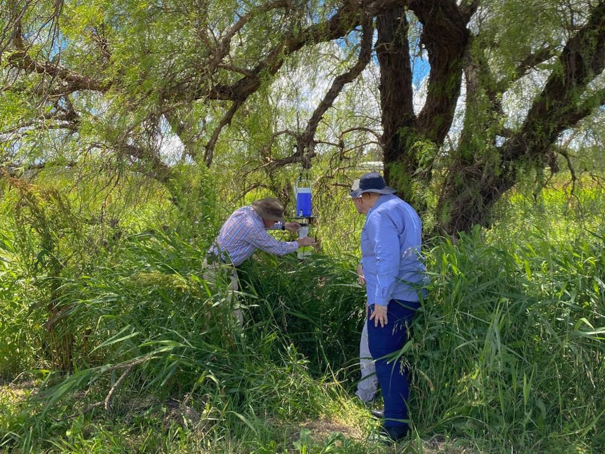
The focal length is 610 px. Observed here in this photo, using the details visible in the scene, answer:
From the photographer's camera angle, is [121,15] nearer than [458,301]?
No

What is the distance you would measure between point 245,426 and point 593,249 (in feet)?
9.85

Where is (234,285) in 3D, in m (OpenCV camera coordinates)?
(-0.54, 0.46, 4.84)

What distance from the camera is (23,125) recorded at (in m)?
4.91

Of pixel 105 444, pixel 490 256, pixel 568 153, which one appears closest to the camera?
pixel 105 444

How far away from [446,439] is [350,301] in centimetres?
163

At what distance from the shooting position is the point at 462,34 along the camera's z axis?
6.46m

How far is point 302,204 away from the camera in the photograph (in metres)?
5.03

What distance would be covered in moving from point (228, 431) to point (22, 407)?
171cm

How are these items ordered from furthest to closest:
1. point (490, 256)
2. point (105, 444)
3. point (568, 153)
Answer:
1. point (568, 153)
2. point (490, 256)
3. point (105, 444)

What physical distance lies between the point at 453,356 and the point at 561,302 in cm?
84

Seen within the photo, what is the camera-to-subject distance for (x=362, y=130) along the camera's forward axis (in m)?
7.69

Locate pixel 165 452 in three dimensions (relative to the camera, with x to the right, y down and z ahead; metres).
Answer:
(-0.86, 1.42, 3.85)

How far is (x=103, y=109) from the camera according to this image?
5613 mm

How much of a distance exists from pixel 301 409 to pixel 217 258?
128cm

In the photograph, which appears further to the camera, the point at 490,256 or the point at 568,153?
the point at 568,153

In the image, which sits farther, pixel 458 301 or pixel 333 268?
pixel 333 268

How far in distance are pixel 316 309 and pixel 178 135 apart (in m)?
2.05

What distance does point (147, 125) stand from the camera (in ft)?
17.5

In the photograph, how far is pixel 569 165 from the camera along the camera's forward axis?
655cm

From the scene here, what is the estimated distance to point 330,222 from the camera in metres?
7.15

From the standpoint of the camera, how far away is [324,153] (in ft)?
24.9

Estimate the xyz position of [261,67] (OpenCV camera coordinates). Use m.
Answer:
(-0.39, -1.53, 5.86)
